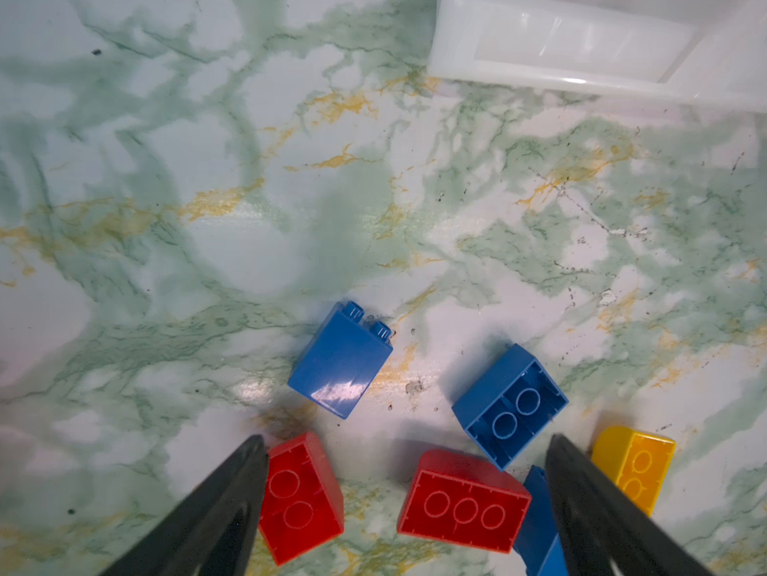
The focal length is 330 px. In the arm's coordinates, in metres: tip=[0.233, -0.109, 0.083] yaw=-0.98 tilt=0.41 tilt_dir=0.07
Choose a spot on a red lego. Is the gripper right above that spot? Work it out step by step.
Red lego: at (468, 502)
Going straight down, the gripper lands at: (372, 364)
Error right in the picture ≈ 0.046 m
Error up in the picture ≈ -0.069 m
Picture right, in the arm's axes = (cos(yaw), sin(yaw)) = (cos(-0.98), sin(-0.98)) = (0.557, -0.830)
Picture up, in the arm's axes = (-sin(yaw), cos(yaw)) = (0.830, 0.557)
Move = error right × picture right + error up × picture up = 0.046 × (0.557, -0.830) + (-0.069) × (0.830, 0.557) = (-0.032, -0.077) m
Goal = tip + move = (0.233, -0.109) + (-0.032, -0.077) = (0.201, -0.186) m
Length of the move = √((-0.032)² + (-0.077)²) = 0.083 m
Lined up (within 0.02 m)? 0.083 ≥ 0.02, so no
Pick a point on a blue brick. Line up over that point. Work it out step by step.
Blue brick: at (514, 399)
Going straight down, the gripper lands at: (372, 364)
Error right in the picture ≈ 0.069 m
Error up in the picture ≈ -0.021 m
Picture right, in the arm's axes = (cos(yaw), sin(yaw)) = (cos(-0.98), sin(-0.98)) = (0.557, -0.830)
Picture up, in the arm's axes = (-sin(yaw), cos(yaw)) = (0.830, 0.557)
Move = error right × picture right + error up × picture up = 0.069 × (0.557, -0.830) + (-0.021) × (0.830, 0.557) = (0.021, -0.069) m
Goal = tip + move = (0.233, -0.109) + (0.021, -0.069) = (0.254, -0.178) m
Length of the move = √(0.021² + (-0.069)²) = 0.072 m
Already lined up (within 0.02 m)? 0.072 ≥ 0.02, so no
